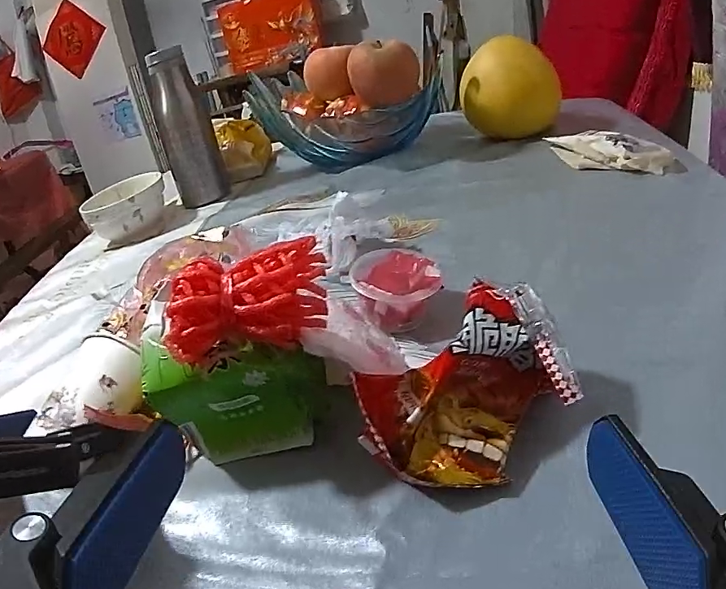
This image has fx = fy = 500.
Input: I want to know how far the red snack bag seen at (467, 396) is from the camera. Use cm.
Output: ~21.3 centimeters
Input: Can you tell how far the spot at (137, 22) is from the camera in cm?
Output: ~217.5 centimeters
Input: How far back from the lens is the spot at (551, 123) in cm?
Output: ~56.9 centimeters
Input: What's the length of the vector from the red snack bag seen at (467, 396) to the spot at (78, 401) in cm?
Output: ~21.4 centimeters
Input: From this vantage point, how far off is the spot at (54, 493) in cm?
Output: ~24.1 centimeters
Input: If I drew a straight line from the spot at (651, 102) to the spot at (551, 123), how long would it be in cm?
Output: ~36.7 centimeters
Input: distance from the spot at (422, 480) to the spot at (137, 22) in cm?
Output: ~277.5 centimeters
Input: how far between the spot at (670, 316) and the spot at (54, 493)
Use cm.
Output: ~38.3 centimeters
